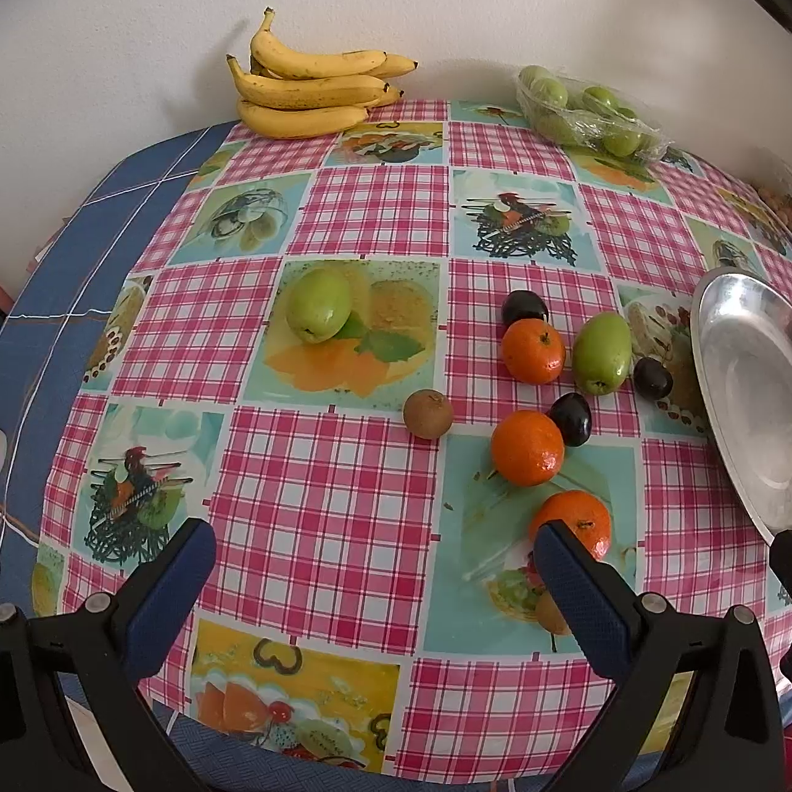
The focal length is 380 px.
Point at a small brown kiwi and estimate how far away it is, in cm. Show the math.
Position in the image: (427, 411)
Opposite edges: (428, 388), (428, 439)
Apparent size = 439 - 388 = 51 px
True size ~ 2.5 cm
Distance from the camera = focal length * true size / apparent size = 380 * 2.5 / 51 = 18.6 cm
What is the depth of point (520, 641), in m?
0.150
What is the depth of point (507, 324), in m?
0.208
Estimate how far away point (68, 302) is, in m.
0.301
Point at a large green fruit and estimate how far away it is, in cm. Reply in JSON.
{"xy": [601, 350], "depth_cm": 17.1}
